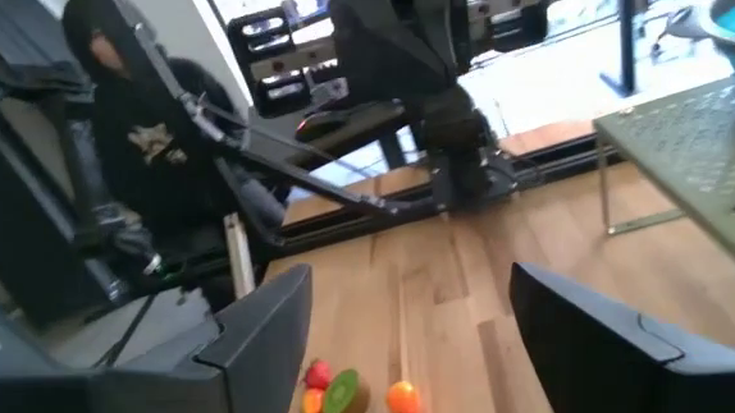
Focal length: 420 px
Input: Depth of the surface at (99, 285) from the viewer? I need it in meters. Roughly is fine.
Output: 2.39 meters.
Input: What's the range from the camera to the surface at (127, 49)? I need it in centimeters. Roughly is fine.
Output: 51 centimeters.
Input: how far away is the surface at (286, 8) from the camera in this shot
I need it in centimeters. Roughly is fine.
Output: 22 centimeters.
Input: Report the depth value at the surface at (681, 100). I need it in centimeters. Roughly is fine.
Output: 39 centimeters.
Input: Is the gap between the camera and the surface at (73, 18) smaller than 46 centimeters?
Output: No.
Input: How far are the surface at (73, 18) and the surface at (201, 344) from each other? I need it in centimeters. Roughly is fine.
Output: 143 centimeters.
